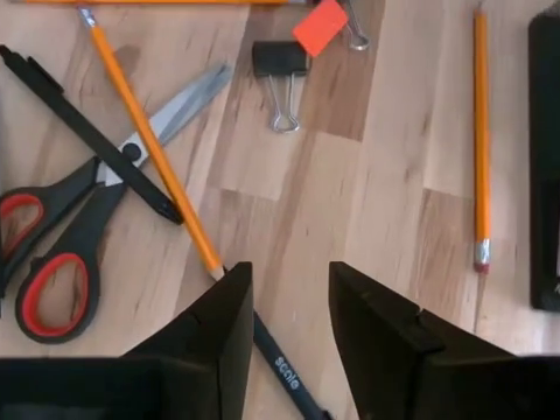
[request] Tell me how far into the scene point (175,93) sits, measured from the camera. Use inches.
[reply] 8.8
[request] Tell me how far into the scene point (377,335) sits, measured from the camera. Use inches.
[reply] 2.9
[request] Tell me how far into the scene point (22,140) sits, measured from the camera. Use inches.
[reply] 7.9
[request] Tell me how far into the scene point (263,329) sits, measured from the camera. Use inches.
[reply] 8.1
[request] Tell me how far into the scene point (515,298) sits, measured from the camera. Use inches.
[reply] 9.5
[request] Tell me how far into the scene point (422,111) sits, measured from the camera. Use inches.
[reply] 9.9
